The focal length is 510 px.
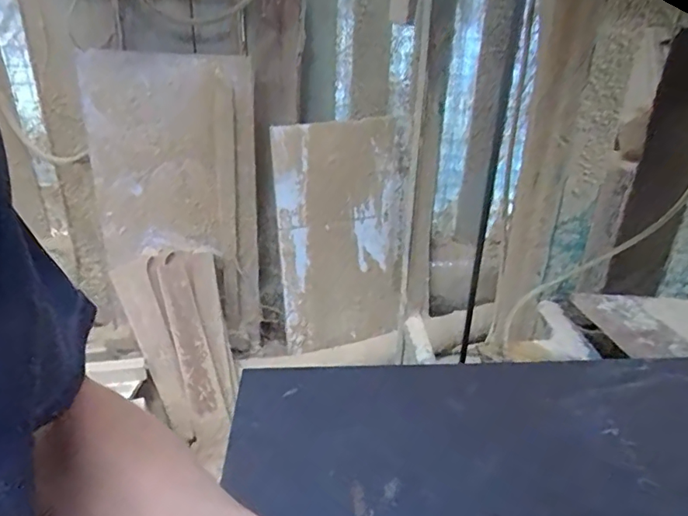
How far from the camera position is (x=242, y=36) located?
4.508ft

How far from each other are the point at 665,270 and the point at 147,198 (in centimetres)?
119.1

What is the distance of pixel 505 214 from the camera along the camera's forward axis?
1.568 m

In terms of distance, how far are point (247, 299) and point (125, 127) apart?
566mm

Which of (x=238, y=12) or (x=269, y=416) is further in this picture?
(x=238, y=12)

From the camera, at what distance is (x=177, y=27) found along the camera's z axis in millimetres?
1267

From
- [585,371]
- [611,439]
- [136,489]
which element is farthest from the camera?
[585,371]

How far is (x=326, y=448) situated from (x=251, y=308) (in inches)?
43.80

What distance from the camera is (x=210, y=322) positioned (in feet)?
4.461

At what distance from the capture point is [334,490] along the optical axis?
38.5 centimetres

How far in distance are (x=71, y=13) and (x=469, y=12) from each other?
105.1cm

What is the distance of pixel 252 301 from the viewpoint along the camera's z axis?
4.902ft

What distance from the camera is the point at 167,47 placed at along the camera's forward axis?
1.260 meters

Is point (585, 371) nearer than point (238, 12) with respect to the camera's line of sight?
Yes

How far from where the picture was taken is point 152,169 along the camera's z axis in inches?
53.15

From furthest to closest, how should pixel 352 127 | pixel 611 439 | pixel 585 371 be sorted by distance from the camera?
pixel 352 127, pixel 585 371, pixel 611 439

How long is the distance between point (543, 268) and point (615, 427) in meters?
0.342

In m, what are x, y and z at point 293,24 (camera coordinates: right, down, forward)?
(-0.140, -0.641, 1.393)

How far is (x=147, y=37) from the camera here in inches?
48.54

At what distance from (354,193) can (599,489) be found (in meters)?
1.154

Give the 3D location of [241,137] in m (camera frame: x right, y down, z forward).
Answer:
(-0.271, -0.319, 1.348)

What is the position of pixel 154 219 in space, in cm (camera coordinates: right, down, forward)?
(-51.2, -10.4, 137.4)

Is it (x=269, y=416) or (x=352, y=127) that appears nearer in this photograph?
(x=269, y=416)
